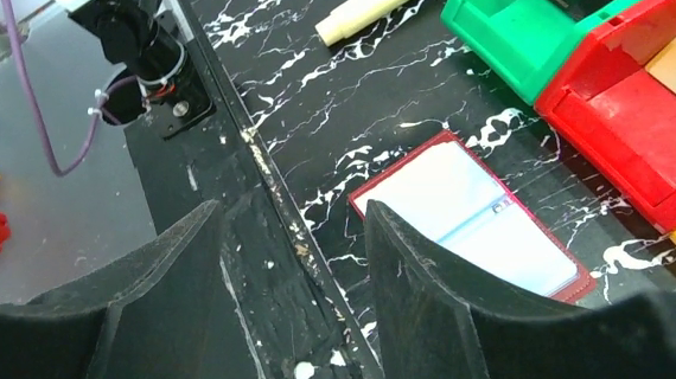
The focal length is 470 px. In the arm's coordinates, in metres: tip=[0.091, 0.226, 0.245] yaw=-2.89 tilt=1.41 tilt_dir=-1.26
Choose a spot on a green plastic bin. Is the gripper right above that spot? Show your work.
Green plastic bin: at (498, 10)
Where the gripper would land: (411, 329)
Offset right in the picture ≈ 0.115 m
Offset up in the picture ≈ 0.270 m
Picture right, in the arm's axes = (cos(yaw), sin(yaw)) = (cos(-2.89), sin(-2.89)) = (-0.969, -0.249)
Picture up, in the arm's axes = (-sin(yaw), cos(yaw)) = (0.249, -0.969)
Move = offset right × picture right + offset up × picture up = 0.115 × (-0.969, -0.249) + 0.270 × (0.249, -0.969) = (-0.044, -0.290) m
Target = tip + move = (0.091, 0.226) + (-0.044, -0.290) = (0.047, -0.064) m
Length of the move = √((-0.044)² + (-0.290)²) = 0.293 m
Lined up (within 0.02 m)? 0.293 ≥ 0.02, so no
